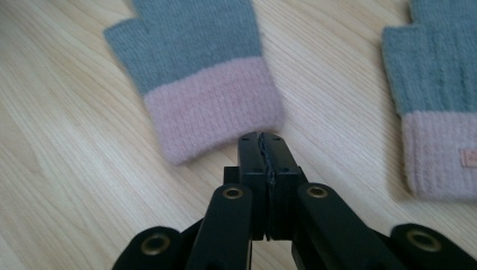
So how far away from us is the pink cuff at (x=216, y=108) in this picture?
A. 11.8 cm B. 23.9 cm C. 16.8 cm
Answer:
C
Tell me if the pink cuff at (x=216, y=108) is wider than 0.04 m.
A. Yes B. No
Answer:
A
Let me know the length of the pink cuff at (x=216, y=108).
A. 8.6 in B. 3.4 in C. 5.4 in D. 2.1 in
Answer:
B
